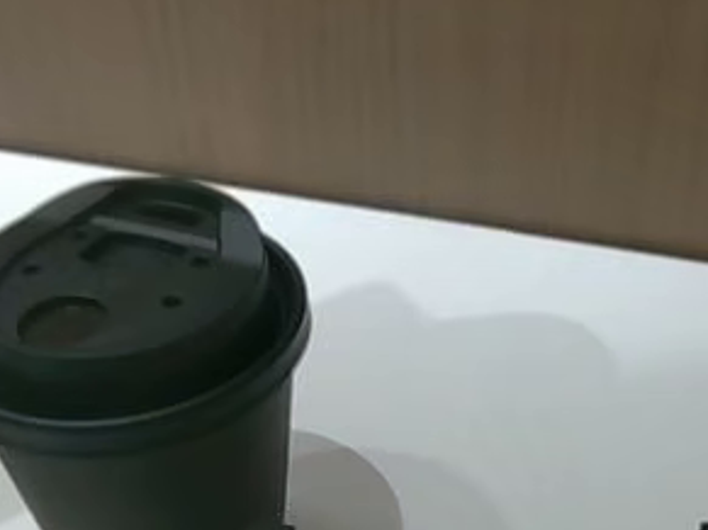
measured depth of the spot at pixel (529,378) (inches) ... 14.4
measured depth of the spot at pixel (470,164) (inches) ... 17.5
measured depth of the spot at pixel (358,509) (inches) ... 12.3
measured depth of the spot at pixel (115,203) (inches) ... 10.4
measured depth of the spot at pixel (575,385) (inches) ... 14.2
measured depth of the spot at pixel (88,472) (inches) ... 8.5
